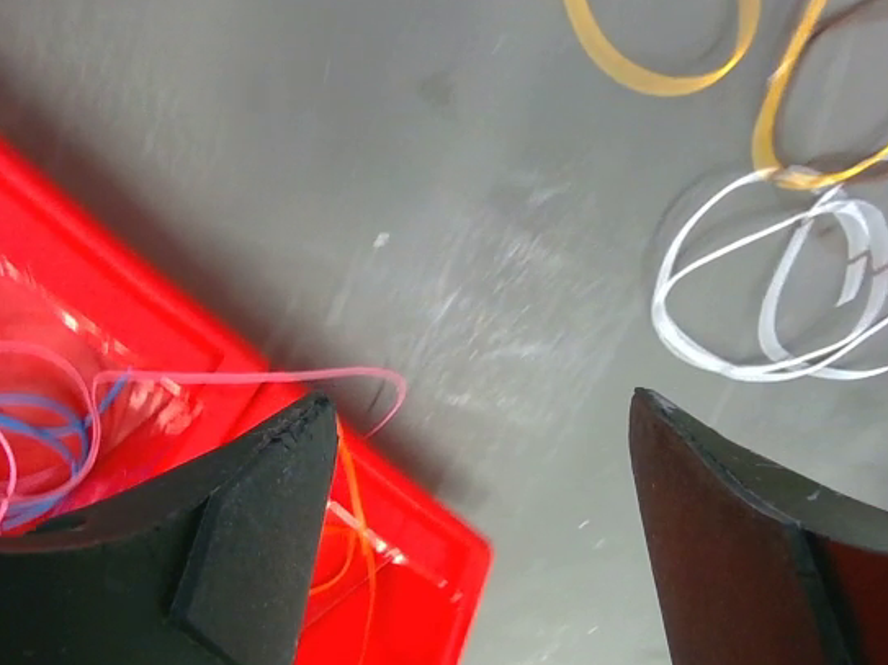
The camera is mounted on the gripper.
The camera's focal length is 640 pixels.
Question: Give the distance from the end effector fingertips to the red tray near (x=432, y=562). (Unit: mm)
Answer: The fingertips are 115 mm from the red tray near (x=432, y=562).

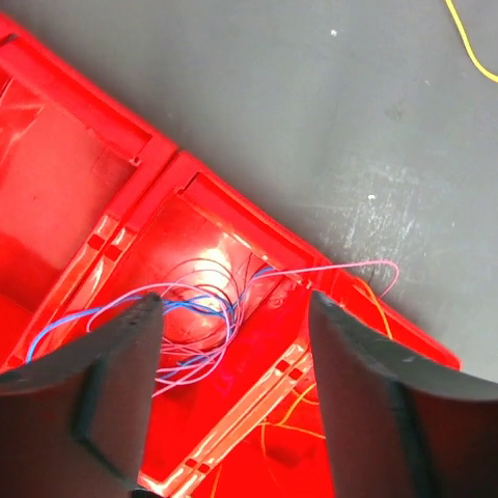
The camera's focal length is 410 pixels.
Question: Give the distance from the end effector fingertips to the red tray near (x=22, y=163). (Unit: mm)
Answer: The fingertips are 201 mm from the red tray near (x=22, y=163).

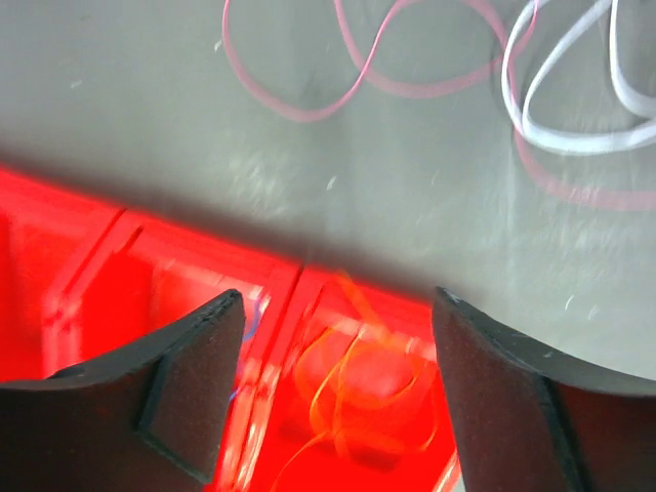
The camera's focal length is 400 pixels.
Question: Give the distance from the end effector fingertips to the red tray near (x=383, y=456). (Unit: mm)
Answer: The fingertips are 227 mm from the red tray near (x=383, y=456).

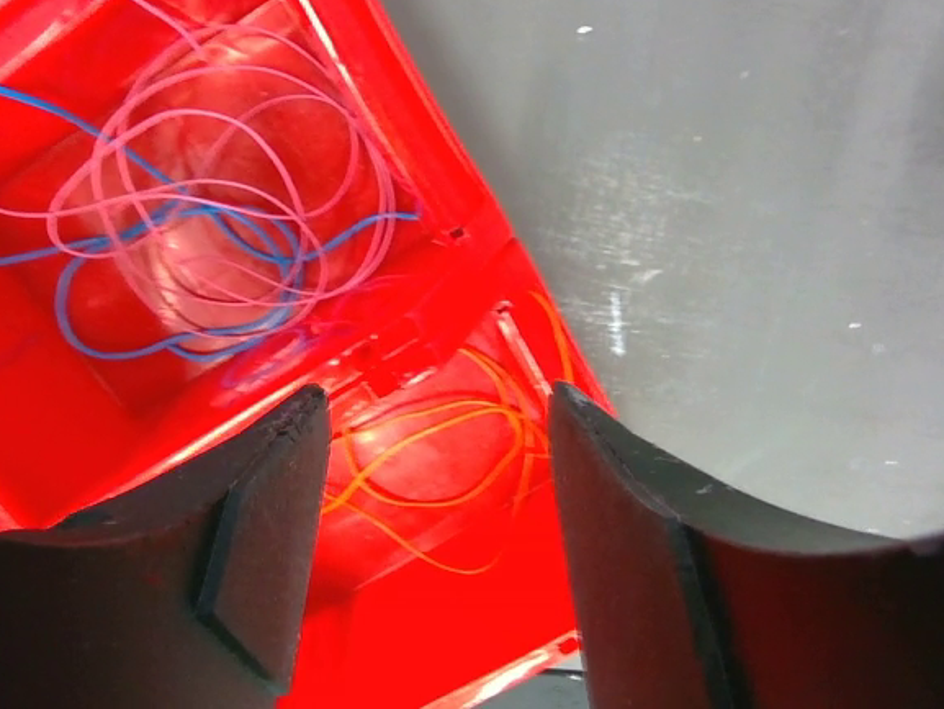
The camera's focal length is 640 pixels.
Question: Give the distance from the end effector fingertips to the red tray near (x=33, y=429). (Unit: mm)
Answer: The fingertips are 151 mm from the red tray near (x=33, y=429).

